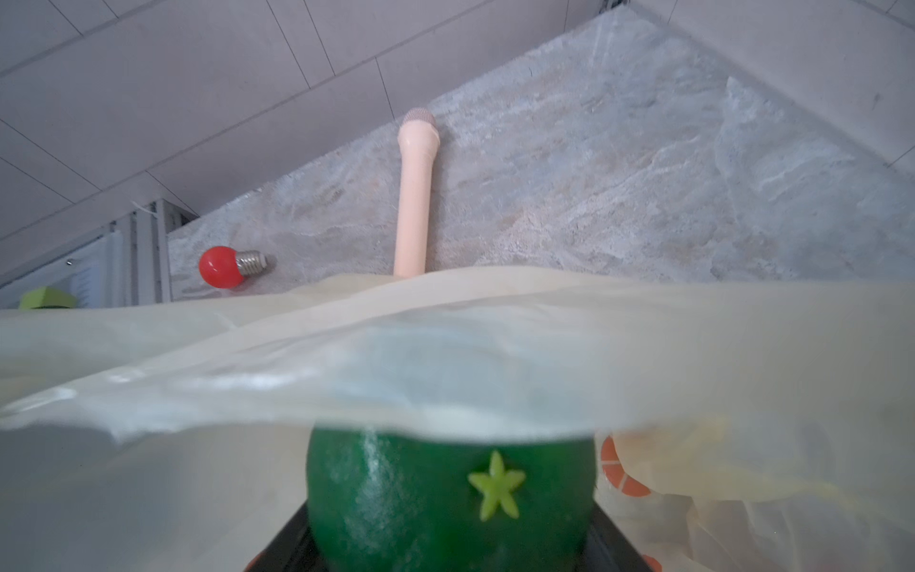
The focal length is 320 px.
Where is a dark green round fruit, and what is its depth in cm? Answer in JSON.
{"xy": [379, 513], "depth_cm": 5.6}
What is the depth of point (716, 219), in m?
0.315
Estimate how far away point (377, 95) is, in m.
0.470
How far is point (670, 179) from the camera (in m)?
0.341
